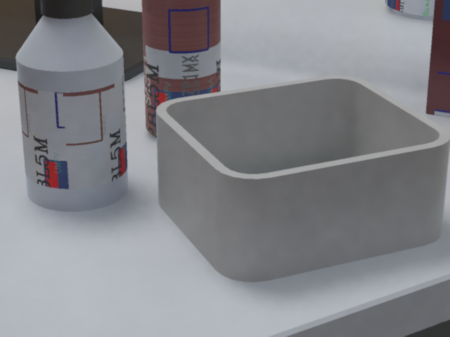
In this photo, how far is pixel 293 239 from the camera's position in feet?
1.891

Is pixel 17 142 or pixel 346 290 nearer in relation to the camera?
pixel 346 290

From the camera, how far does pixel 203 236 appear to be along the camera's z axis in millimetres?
599

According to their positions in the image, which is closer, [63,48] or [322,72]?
[63,48]

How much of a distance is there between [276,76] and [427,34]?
18.2cm

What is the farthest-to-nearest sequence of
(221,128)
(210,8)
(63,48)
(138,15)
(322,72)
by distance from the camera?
1. (138,15)
2. (322,72)
3. (210,8)
4. (221,128)
5. (63,48)

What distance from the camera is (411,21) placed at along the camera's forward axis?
1.022 m

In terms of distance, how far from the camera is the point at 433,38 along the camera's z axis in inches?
30.64

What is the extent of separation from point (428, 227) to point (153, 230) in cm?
15.7

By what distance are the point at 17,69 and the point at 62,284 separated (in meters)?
0.140

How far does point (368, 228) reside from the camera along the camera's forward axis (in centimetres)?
59.5

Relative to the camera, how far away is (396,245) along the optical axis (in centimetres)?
60.8

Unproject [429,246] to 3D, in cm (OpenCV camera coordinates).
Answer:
(11.5, 4.4, 61.6)

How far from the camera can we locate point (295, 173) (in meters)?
0.561

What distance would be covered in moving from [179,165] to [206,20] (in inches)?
5.58

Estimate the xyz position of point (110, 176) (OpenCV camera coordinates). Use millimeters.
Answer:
(-69, 5, 657)

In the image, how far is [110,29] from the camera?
0.963 metres
